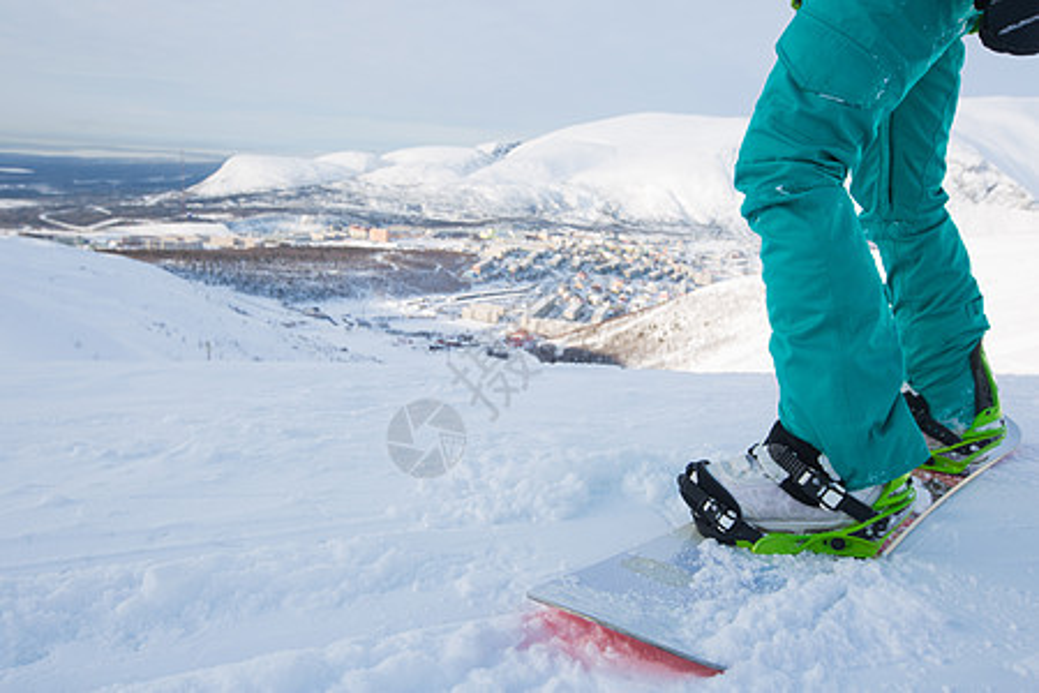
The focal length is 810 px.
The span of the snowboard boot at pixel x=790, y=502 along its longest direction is 32.5 cm.
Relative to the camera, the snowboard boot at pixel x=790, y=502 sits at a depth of 115.8 cm.
